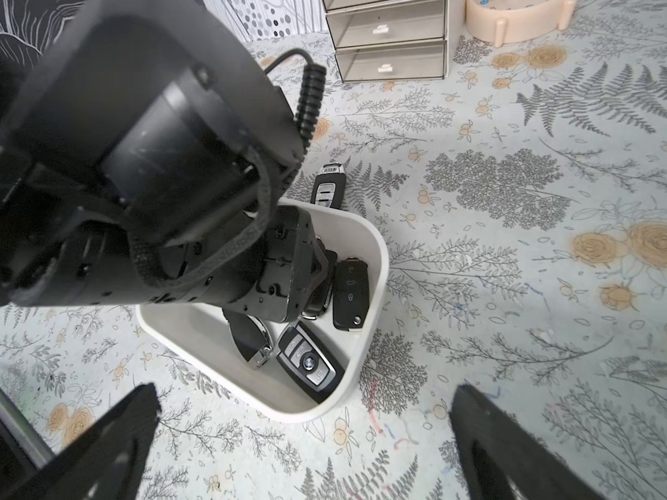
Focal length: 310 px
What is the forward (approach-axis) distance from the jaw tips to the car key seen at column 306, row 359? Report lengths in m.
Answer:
0.132 m.
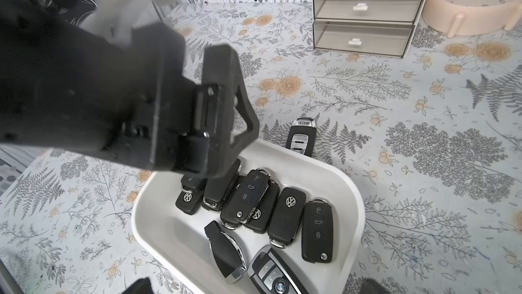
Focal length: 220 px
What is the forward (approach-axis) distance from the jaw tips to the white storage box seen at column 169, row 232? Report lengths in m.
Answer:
0.165 m.
